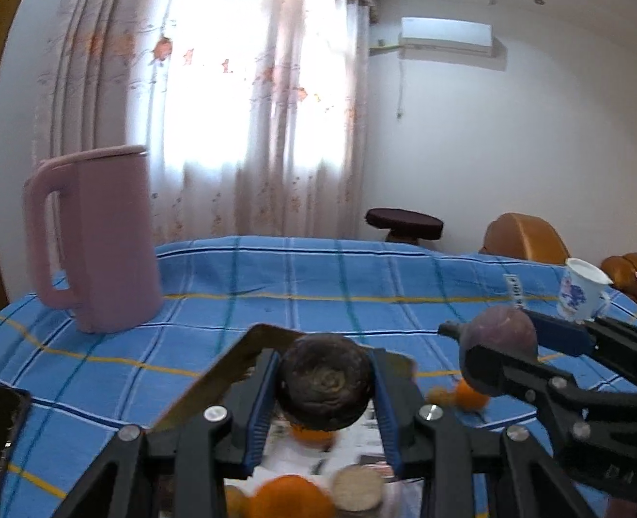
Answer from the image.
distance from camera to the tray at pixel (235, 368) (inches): 9
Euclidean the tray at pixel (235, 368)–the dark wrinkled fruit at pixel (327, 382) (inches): 6
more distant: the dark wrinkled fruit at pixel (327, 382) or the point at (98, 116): point at (98, 116)
